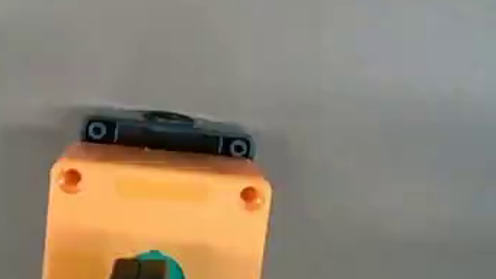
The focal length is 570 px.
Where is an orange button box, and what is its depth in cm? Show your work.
Location: (99, 221)
Endpoints: (47, 217), (268, 232)
Size in pixels = sqrt((268 - 47)**2 + (232 - 217)**2) = 222 px
Actual size ~ 6.8 cm
Depth = focal length * actual size / size in pixels = 570 * 6.8 / 222 = 17.5 cm
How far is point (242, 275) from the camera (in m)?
0.176
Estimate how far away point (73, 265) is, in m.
0.173
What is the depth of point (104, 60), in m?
0.250
